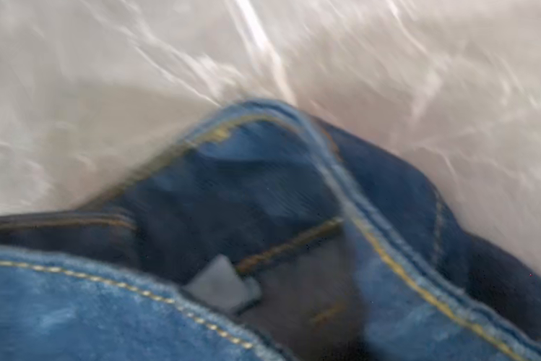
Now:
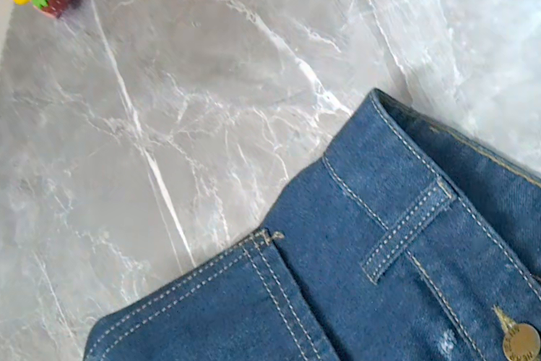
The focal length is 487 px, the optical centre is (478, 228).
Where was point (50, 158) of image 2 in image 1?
[34, 113]
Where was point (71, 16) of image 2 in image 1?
out of view
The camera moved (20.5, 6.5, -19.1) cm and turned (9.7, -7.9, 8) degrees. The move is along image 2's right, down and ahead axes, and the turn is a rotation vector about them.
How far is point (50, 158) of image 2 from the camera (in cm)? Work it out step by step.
Same point in image 1: (34, 113)
Lens distortion: small, but non-square pixels can throw off triangulation
Depth by eye ≈ 38.5 cm
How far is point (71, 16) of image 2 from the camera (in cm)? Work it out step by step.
Same point in image 1: out of view, so can't triangulate
Depth by eye ≈ 41.1 cm
